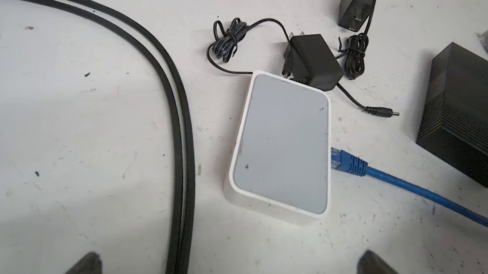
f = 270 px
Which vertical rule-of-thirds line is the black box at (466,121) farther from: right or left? left
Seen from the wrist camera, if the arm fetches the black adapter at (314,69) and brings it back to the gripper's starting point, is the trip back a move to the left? yes
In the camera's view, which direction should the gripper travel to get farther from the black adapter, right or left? left
